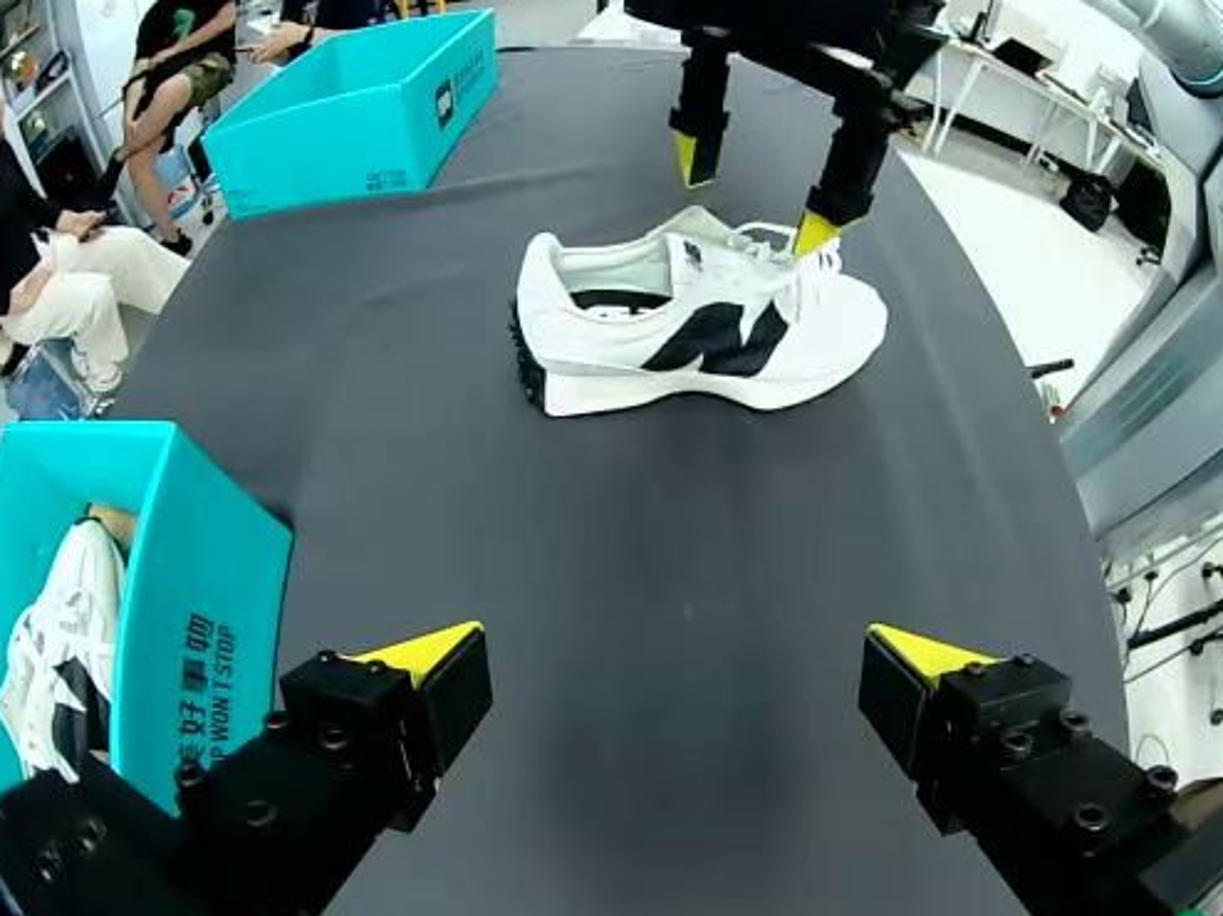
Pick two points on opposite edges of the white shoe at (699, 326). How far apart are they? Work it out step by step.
Physical size ≈ 12.8 cm
Opposite edges: (696, 209), (701, 392)
Apparent size = √((701 − 696)² + (392 − 209)²) = 183 px
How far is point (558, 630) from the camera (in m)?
0.29
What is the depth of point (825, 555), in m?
0.33
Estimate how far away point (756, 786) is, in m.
0.25
